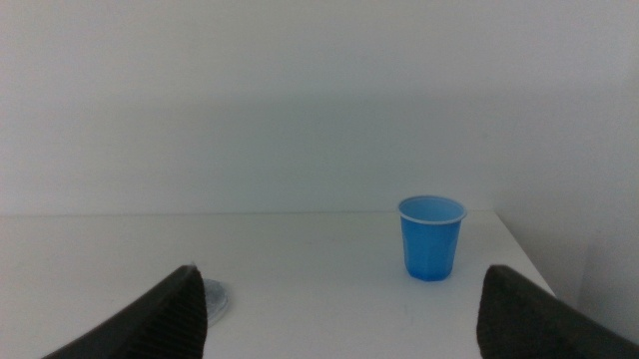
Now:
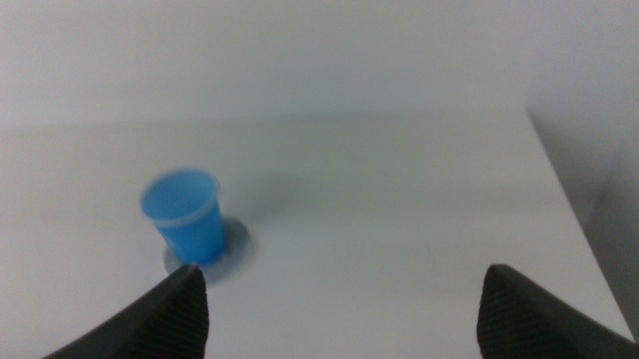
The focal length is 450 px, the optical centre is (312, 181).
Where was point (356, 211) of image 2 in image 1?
[335, 278]
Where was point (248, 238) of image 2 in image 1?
[225, 298]
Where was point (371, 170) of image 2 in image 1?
[351, 247]
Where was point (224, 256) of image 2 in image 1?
hidden
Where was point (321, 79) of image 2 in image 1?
[307, 169]
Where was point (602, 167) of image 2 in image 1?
[576, 267]
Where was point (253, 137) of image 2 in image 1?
[240, 221]
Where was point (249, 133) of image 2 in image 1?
[237, 218]
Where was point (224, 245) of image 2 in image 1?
hidden
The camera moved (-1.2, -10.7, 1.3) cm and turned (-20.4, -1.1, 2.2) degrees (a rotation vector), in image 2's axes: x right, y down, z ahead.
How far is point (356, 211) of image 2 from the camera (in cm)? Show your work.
In image 1: (335, 278)
Lens distortion: small
Without the rotation = (335, 278) rotated by (20.4, 1.1, -2.2) degrees = (344, 115)
Shift in y = 115 - 211 = -96 px
Pixels from centre = 115 - 181 = -66 px
Depth = (focal length * move down - pixels from centre * move ahead) / shift = (450 * (-10.7) - (-66) * 1.3) / (-96) = (-4815 - (-85.8)) / (-96) = -4729.2 / (-96) = 49.3 cm
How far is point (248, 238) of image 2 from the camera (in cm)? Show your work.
In image 1: (225, 298)
Lens distortion: small
Without the rotation = (225, 298) rotated by (20.4, 1.1, -2.2) degrees = (238, 138)
Shift in y = 138 - 238 = -100 px
Pixels from centre = 138 - 181 = -43 px
Depth = (focal length * move down - pixels from centre * move ahead) / shift = (450 * (-10.7) - (-43) * 1.3) / (-100) = (-4815 - (-55.9)) / (-100) = -4759.1 / (-100) = 47.6 cm
